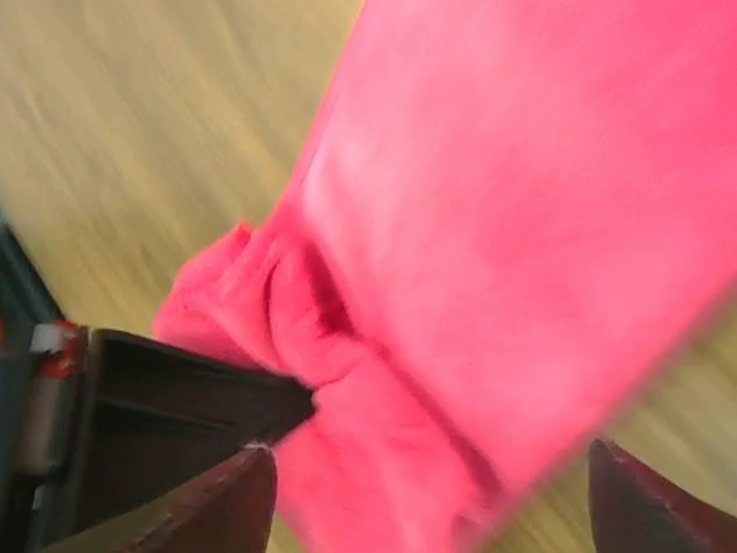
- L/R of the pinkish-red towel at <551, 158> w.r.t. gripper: Right
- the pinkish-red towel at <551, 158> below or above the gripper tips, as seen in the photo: Above
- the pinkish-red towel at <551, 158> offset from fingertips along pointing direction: 78 millimetres
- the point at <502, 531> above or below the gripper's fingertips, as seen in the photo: Below
